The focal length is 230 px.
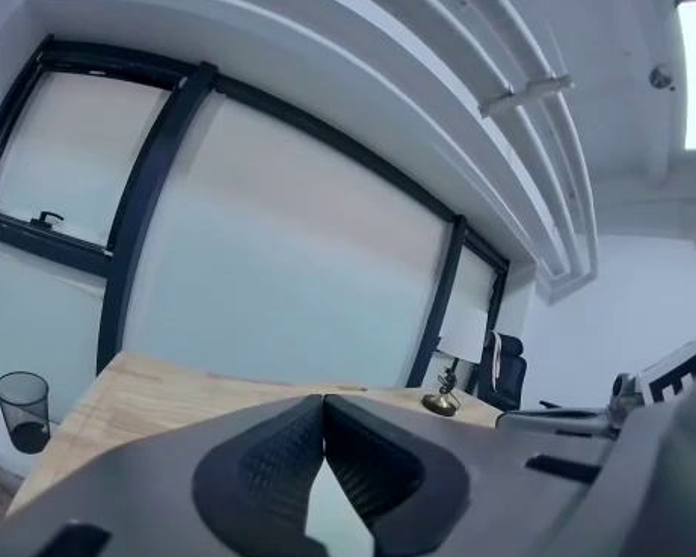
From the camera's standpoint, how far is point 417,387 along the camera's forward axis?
1.342 meters

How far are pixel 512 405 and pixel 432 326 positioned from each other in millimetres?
778

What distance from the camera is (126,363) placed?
34.1 cm

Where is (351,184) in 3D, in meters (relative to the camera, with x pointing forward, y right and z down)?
(1.058, 0.020, -0.450)

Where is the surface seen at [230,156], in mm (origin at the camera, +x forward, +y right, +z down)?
(775, -456, -495)

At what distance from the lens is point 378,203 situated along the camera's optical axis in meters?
1.145

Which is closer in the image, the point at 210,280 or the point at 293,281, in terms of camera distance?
the point at 210,280

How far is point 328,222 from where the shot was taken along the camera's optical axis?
3.327 ft

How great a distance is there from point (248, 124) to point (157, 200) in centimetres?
47.7

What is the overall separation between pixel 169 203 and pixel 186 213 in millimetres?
77

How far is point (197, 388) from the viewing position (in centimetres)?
39.0

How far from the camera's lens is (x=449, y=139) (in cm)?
96.3

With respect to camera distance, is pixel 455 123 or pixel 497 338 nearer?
pixel 455 123

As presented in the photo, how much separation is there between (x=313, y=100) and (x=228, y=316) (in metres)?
0.945

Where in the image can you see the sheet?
[343, 542]

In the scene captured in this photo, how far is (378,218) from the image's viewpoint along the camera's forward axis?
1.151 m

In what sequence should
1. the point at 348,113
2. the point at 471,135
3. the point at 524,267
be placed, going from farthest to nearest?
the point at 524,267 → the point at 471,135 → the point at 348,113

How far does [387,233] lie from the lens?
1.189 m
